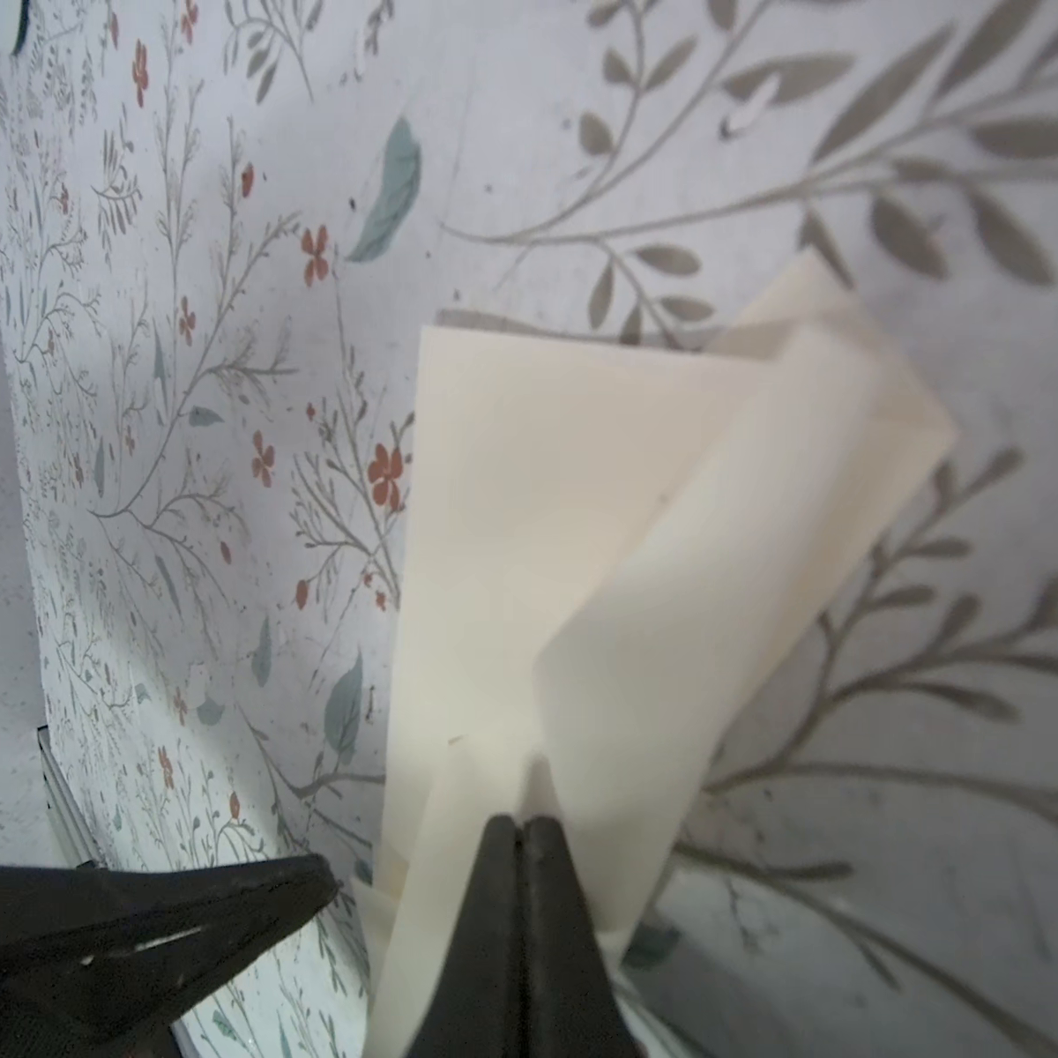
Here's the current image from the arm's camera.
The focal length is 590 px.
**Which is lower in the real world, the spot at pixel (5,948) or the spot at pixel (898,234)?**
spot at pixel (898,234)

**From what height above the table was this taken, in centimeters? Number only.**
6.7

